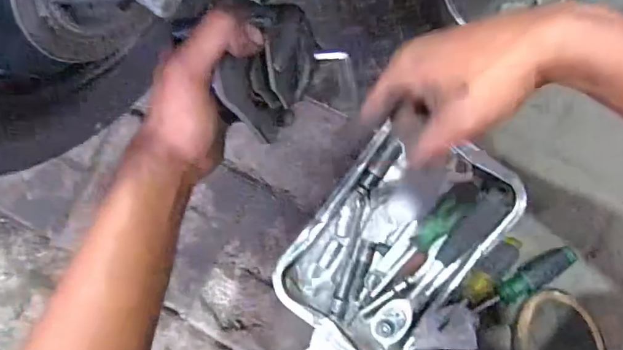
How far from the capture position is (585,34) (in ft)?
0.845

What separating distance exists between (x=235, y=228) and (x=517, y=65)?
45.1cm

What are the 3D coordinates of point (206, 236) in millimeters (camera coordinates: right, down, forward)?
(-144, 84, 643)

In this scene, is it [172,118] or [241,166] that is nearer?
[172,118]

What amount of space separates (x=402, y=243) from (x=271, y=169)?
0.203 meters

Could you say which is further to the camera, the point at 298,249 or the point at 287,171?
the point at 287,171

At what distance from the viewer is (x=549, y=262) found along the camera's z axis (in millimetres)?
596

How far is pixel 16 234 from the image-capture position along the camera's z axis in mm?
675

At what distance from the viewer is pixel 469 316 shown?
576mm

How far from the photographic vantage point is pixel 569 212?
61.5cm

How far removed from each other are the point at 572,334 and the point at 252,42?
496 mm

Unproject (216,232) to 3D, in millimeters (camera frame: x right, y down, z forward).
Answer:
(-130, 79, 644)

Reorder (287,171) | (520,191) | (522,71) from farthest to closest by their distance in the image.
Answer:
1. (287,171)
2. (520,191)
3. (522,71)

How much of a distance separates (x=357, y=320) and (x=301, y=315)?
75mm

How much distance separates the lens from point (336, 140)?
65.2cm

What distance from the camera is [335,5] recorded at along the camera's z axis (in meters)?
0.647

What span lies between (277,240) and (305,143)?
138mm

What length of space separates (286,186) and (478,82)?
396mm

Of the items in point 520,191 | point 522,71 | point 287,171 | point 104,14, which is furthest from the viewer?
point 287,171

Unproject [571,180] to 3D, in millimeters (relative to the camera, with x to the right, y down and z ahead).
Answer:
(349, 9, 637)

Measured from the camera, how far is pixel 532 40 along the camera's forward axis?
27.0cm

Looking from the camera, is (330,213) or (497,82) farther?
(330,213)

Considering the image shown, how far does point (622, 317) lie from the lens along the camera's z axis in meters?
0.616
